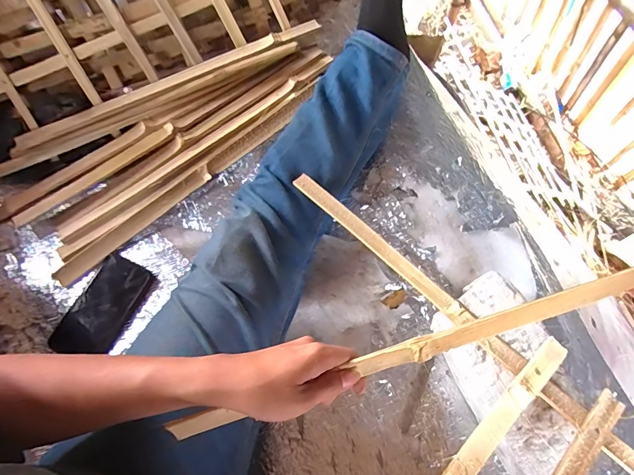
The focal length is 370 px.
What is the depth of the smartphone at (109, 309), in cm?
56.0
